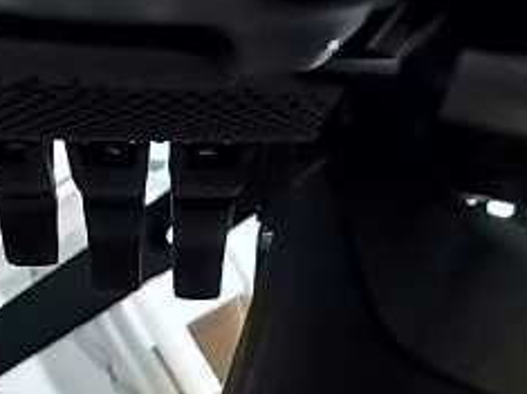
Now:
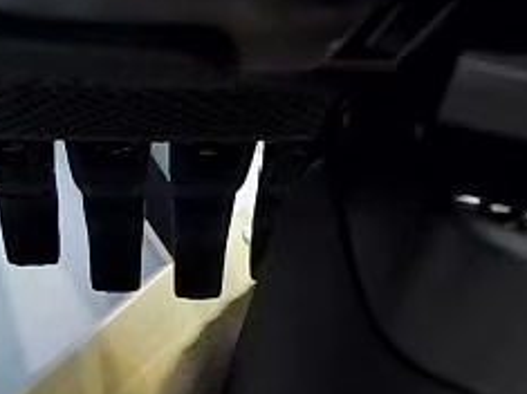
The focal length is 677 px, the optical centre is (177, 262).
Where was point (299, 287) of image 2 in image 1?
on the gripper
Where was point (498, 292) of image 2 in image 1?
on the gripper
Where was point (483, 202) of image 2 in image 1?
on the gripper
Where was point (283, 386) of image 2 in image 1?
on the gripper
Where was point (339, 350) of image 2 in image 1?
on the gripper
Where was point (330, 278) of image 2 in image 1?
on the gripper
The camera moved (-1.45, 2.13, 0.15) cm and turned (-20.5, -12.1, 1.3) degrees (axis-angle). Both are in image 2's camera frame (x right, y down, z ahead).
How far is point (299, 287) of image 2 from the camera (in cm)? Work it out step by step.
In image 1: it moves with the camera, so can't triangulate
Depth by eye ≈ 6.4 cm
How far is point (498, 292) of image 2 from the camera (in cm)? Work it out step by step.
In image 1: it moves with the camera, so can't triangulate
Depth by eye ≈ 5.3 cm
